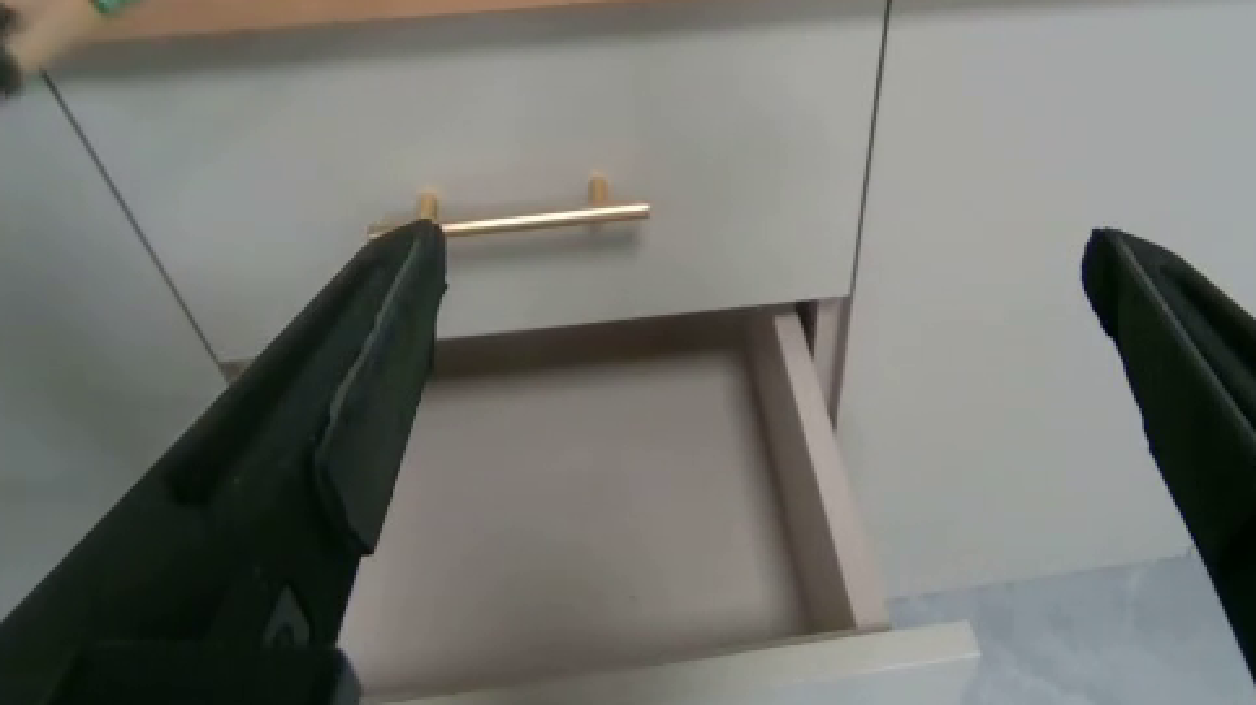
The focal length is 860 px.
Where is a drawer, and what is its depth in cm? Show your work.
Position in the image: (271, 139)
Edges: (128, 205), (867, 146)
Span in the image = sqrt((867 - 128)^2 + (205 - 146)^2) = 741 px
Real span: about 33.1 cm
Depth = focal length * real span / span in the image = 860 * 33.1 / 741 = 38.4 cm
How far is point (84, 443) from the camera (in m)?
0.48
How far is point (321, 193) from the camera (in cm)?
38.6
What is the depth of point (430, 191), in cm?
39.1
